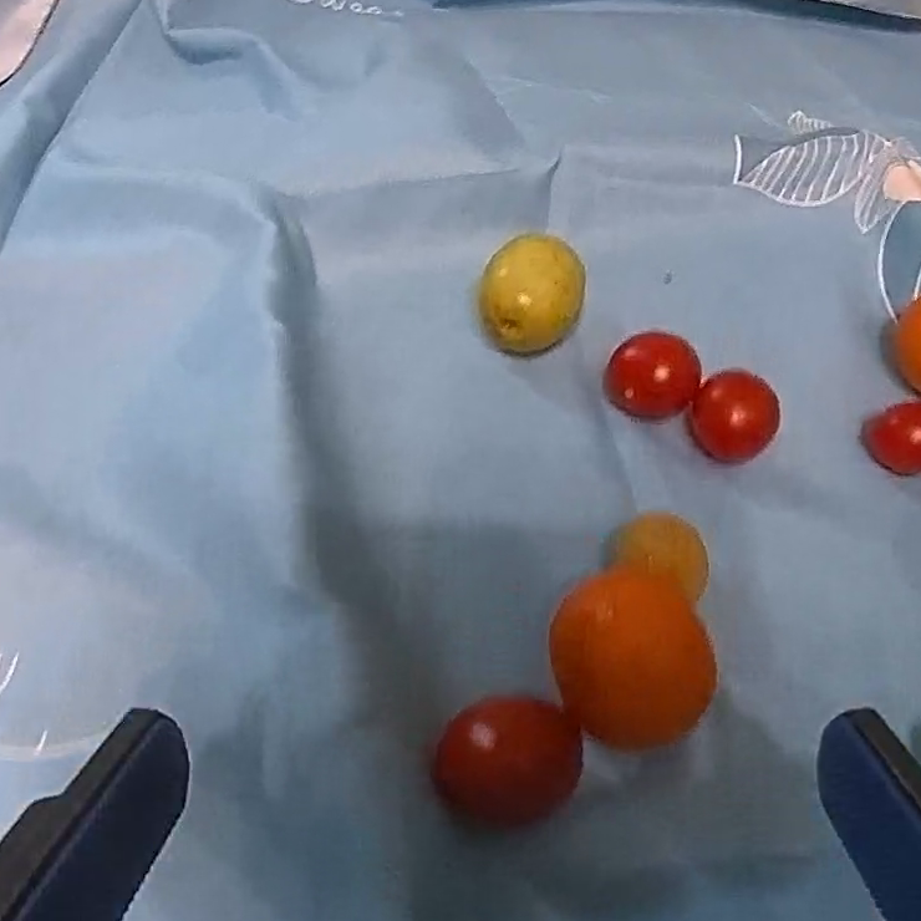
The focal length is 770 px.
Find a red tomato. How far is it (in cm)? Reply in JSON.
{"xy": [504, 759], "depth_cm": 15.0}
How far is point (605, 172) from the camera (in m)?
0.28
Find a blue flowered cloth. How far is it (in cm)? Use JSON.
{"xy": [289, 459], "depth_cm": 18.2}
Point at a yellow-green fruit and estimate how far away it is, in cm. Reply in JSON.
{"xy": [532, 294], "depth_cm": 23.4}
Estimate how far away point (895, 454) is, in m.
0.23
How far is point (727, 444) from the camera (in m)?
0.22
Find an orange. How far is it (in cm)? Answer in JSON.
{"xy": [632, 659], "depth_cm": 15.4}
